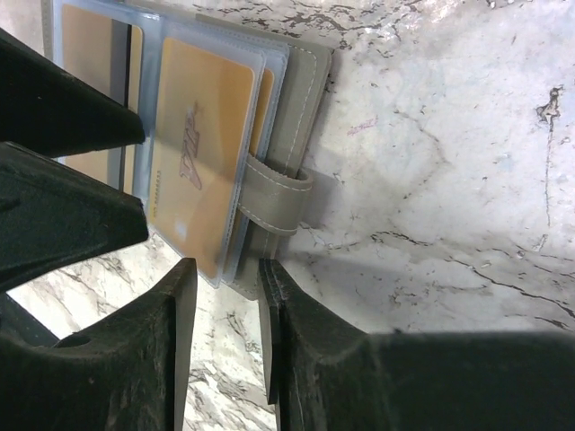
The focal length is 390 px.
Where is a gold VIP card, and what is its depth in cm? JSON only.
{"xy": [207, 83], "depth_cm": 14.2}
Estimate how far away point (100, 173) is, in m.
0.20
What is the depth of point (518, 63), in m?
0.10
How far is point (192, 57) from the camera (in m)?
0.14
